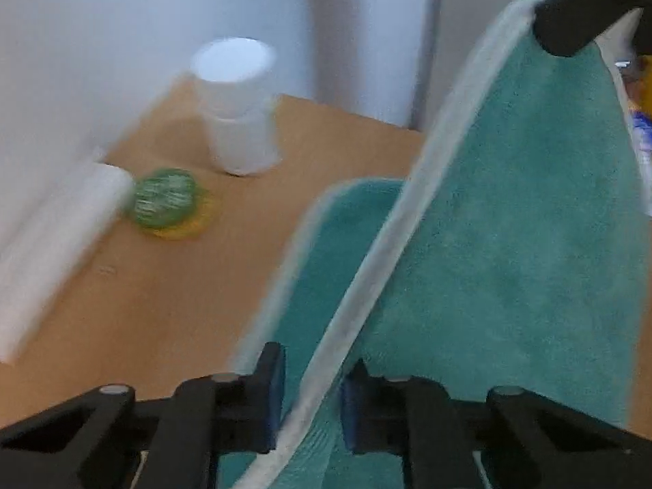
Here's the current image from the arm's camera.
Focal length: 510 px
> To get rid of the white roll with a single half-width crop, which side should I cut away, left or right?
Left
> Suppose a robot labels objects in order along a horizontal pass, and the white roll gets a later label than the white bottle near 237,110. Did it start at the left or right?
Right
